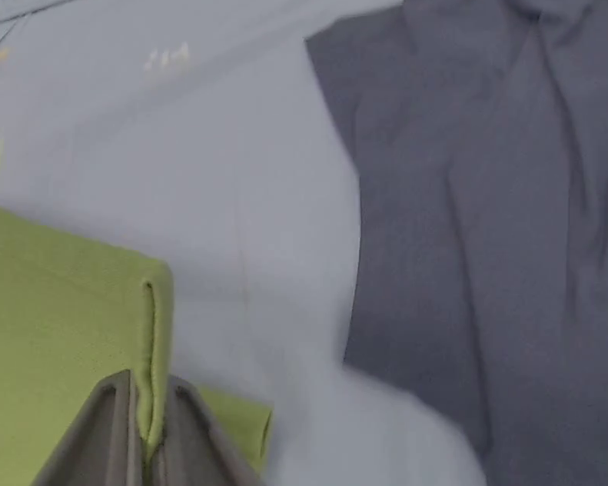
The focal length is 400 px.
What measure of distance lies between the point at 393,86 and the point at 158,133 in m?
0.189

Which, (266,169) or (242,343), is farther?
(266,169)

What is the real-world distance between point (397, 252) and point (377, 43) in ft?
0.603

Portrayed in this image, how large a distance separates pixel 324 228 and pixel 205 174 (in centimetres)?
9.4

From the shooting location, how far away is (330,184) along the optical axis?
27.1 cm

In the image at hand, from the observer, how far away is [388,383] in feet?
0.696

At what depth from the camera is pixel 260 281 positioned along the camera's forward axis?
0.797 feet

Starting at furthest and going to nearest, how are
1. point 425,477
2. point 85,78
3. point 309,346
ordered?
point 85,78
point 309,346
point 425,477

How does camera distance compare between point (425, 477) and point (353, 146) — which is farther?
point (353, 146)

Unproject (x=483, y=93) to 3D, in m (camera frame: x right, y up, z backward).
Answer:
(0.132, 0.098, -0.280)

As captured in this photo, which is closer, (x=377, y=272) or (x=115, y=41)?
(x=377, y=272)

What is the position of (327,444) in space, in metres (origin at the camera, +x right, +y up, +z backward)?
(0.017, -0.099, -0.201)

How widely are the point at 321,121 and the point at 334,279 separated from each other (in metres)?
0.122

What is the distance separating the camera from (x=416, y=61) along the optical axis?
304mm

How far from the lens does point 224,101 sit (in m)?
0.315

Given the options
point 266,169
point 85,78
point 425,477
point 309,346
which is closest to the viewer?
point 425,477

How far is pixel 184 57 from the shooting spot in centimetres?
34.8

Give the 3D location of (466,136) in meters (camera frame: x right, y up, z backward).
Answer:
(0.110, 0.065, -0.267)

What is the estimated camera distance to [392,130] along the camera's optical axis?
0.280 m

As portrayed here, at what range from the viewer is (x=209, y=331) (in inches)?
9.03

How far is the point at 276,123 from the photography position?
299 millimetres

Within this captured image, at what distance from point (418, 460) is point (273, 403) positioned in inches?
3.06

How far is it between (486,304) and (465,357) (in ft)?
0.094
